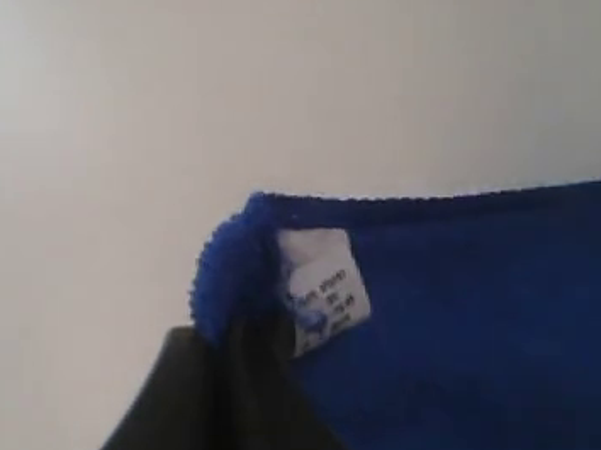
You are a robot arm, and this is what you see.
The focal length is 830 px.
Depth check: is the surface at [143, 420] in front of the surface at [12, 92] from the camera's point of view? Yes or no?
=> Yes.
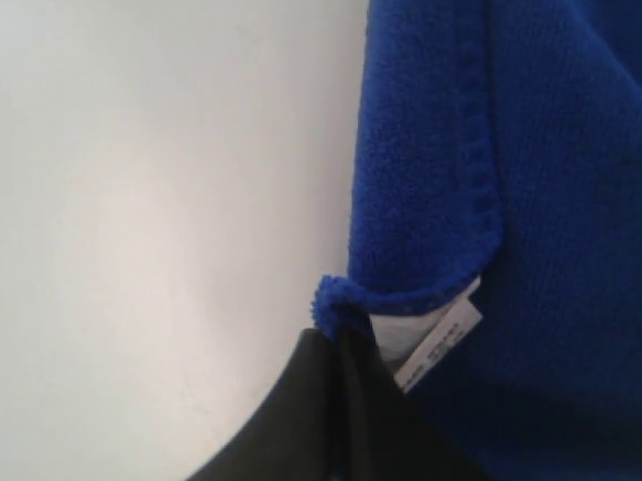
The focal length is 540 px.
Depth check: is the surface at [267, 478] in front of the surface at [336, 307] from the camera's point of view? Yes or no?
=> Yes.
